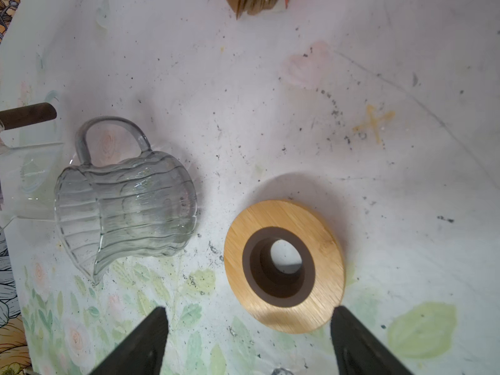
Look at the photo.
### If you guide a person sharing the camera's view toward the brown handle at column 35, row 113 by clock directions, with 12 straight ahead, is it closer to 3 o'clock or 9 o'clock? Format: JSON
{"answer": "9 o'clock"}

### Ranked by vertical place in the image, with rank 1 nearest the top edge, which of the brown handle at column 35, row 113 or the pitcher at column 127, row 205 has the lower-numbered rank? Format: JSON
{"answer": "the brown handle"}

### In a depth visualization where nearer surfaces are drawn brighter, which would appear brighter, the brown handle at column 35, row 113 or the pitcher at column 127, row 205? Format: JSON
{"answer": "the pitcher"}

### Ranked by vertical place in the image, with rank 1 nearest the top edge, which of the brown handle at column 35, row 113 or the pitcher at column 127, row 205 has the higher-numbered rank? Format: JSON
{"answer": "the pitcher"}

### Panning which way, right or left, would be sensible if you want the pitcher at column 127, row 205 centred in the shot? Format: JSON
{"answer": "left"}

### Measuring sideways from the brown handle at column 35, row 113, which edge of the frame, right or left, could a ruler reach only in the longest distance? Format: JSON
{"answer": "right"}

